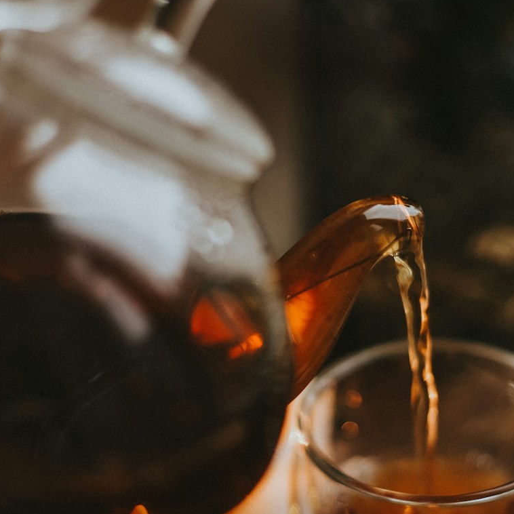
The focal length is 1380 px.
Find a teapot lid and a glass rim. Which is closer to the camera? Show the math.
Teapot lid: at (143, 93), depth: about 36.7 cm
Glass rim: at (445, 346), depth: about 40.6 cm
Comparison: 36.7 < 40.6
Closer: teapot lid
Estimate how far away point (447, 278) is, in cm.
53.2
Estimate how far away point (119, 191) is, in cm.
34.0
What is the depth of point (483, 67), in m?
0.520
